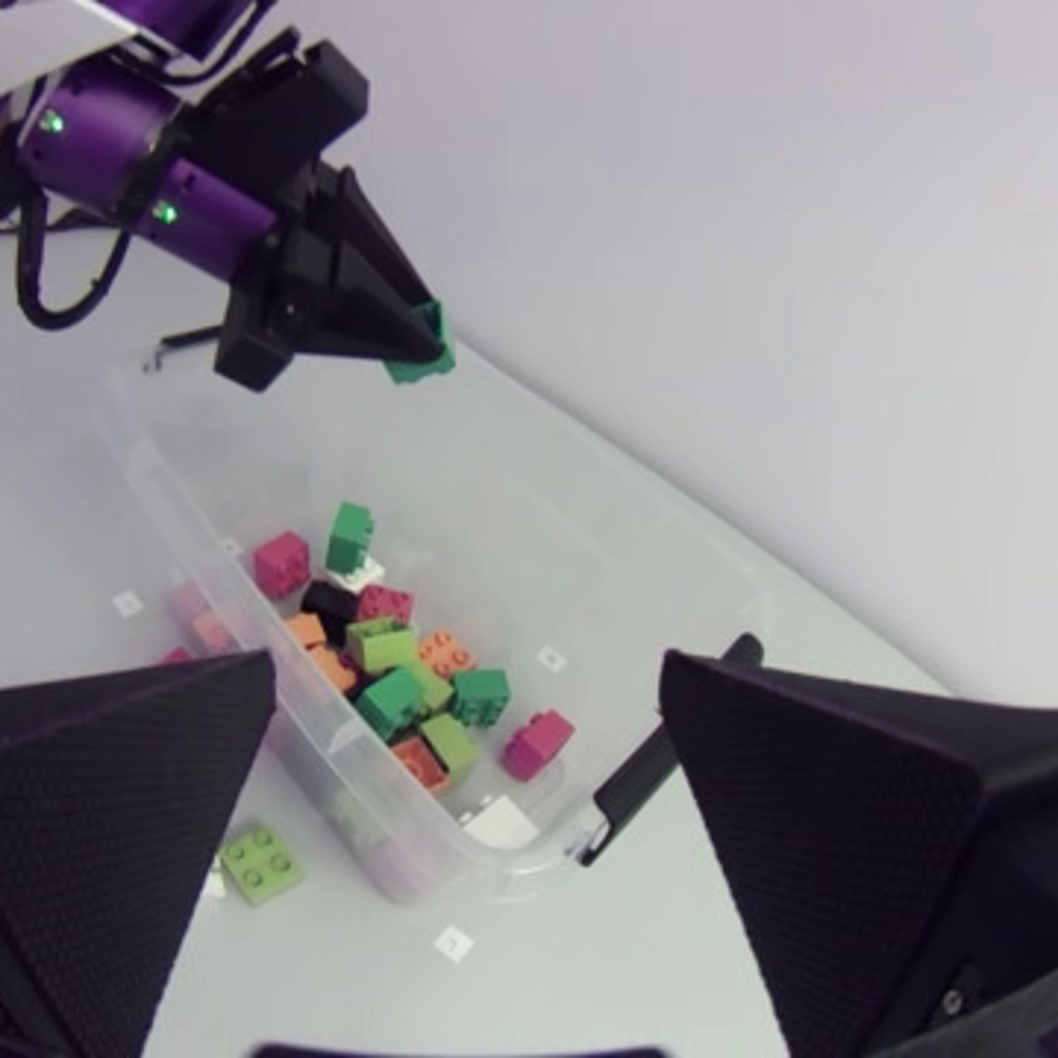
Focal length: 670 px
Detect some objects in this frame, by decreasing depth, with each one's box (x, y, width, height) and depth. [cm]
- lime green toy brick: [326, 503, 47, 73]; 40.9 cm
- pink toy brick: [356, 585, 58, 38]; 40.7 cm
- pink toy brick: [253, 532, 59, 68]; 40.0 cm
- orange toy brick: [420, 629, 56, 50]; 39.9 cm
- clear plastic bin: [97, 347, 679, 555]; 35.4 cm
- pink toy brick: [503, 711, 70, 71]; 34.9 cm
- lime green toy brick: [420, 714, 56, 71]; 33.6 cm
- lime green toy brick: [356, 667, 64, 74]; 32.4 cm
- lime green toy brick: [220, 826, 83, 79]; 27.5 cm

